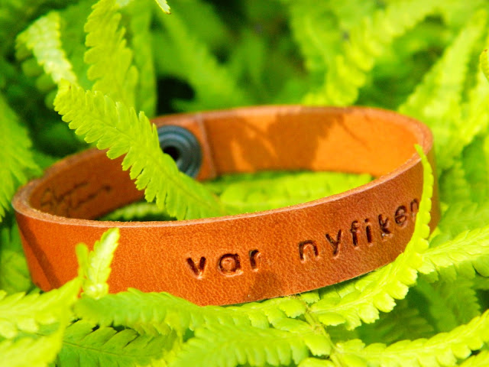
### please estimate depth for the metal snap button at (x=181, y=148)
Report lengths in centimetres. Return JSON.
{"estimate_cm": 19.1}

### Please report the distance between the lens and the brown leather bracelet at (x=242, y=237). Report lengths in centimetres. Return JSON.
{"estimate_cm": 13.1}

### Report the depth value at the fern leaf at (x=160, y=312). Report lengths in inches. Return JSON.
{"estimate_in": 4.7}

